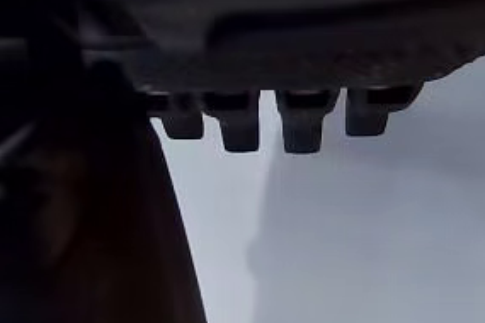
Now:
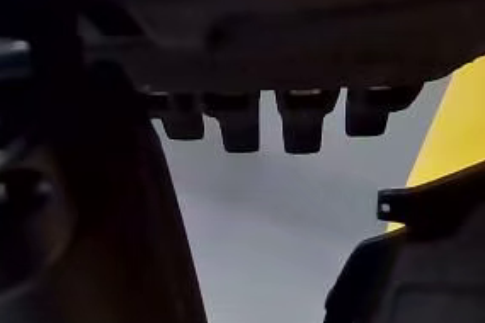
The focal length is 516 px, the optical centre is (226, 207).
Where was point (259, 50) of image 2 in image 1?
on the gripper
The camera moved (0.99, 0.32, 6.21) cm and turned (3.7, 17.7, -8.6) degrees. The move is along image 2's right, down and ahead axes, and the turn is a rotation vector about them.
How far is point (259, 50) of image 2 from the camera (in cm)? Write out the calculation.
In image 1: it moves with the camera, so can't triangulate
Depth ≈ 7.2 cm
